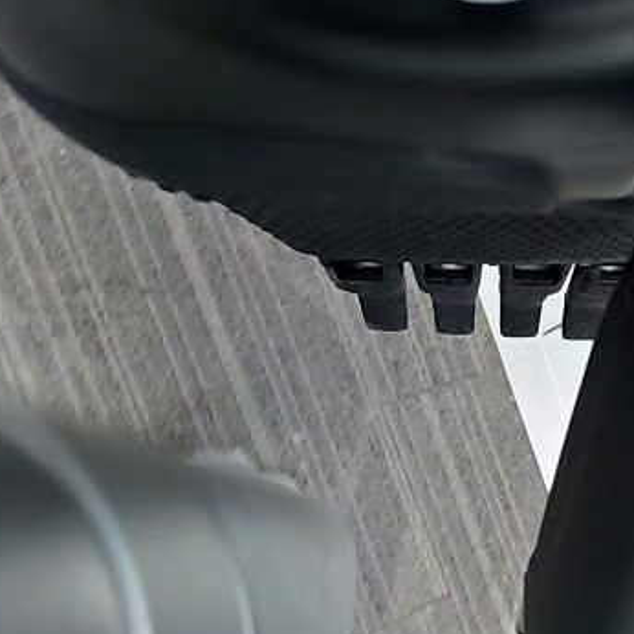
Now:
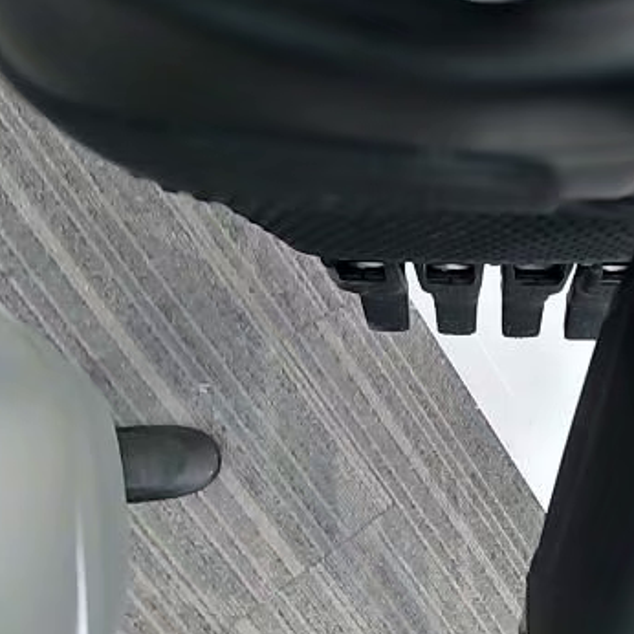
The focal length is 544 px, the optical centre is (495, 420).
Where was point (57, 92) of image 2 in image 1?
on the gripper
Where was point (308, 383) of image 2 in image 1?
[396, 453]
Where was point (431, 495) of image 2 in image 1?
[488, 593]
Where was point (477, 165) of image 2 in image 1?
on the gripper
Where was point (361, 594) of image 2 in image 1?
out of view
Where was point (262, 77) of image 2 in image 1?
on the gripper
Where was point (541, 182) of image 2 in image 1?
on the gripper
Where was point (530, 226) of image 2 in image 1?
on the gripper
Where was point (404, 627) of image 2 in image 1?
out of view
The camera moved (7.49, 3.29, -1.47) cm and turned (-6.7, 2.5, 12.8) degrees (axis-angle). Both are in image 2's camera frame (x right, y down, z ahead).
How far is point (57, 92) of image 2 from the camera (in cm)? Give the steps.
Match in image 1: it moves with the camera, so can't triangulate
Depth ≈ 4.7 cm
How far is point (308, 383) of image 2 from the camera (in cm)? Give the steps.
Match in image 1: (396, 453)
Lens distortion: small
Without the rotation = (396, 453) rotated by (6.7, -2.5, -12.8) degrees = (374, 414)
Shift in x = 374 - 308 = 66 px
Pixels from centre = 374 - 495 = -121 px
Depth = (focal length * move right - pixels from centre * move ahead) / shift = (544 * 7.49 - (-121) * (-1.47)) / 66 = (4074.56 - 177.87) / 66 = 3896.69 / 66 = 59.0 cm
